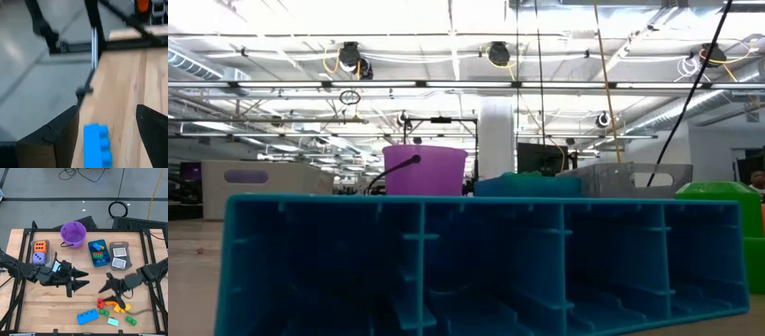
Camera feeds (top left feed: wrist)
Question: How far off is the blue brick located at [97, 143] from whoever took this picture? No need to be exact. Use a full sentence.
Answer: Measured from the camera, the blue brick located at [97, 143] is 33 centimetres away.

